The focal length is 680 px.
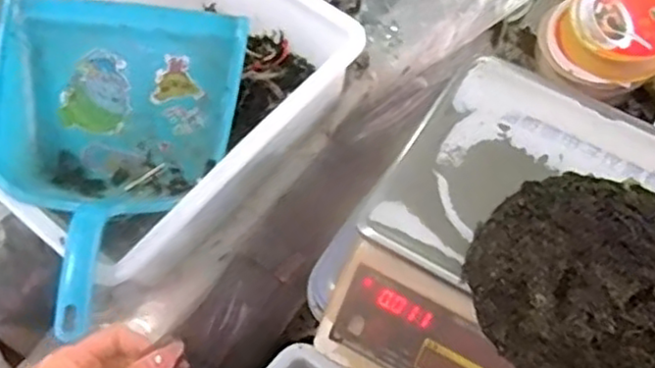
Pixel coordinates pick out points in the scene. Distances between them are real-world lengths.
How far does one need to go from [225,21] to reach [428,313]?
0.370 metres

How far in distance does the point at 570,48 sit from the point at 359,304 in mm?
468

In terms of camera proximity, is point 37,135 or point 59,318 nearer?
point 59,318

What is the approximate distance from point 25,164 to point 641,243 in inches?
22.77

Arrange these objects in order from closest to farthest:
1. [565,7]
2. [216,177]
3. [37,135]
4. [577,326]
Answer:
[577,326]
[216,177]
[37,135]
[565,7]

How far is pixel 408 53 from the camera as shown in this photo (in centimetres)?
79.0

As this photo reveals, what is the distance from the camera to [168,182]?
716mm

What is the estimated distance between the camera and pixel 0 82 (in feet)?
2.272

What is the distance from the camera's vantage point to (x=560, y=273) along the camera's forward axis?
0.534 metres

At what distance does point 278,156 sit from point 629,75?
17.80 inches

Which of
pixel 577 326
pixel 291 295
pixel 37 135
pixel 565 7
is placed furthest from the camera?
pixel 565 7

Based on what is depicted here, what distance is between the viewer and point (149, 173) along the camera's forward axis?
716 mm

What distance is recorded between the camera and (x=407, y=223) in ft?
1.906

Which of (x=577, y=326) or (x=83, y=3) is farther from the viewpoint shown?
(x=83, y=3)

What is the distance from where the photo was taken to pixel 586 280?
1.735ft

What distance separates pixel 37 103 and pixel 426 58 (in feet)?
1.361

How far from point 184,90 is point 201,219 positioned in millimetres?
133

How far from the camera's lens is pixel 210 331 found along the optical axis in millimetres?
703

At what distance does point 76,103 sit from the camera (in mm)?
716

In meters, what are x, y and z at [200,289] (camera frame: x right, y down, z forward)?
(-0.126, 0.106, 0.698)

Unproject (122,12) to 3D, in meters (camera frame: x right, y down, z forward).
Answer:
(-0.202, -0.170, 0.709)

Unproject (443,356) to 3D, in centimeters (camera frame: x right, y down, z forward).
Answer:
(10.1, 15.1, 58.5)

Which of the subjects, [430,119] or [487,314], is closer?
[487,314]
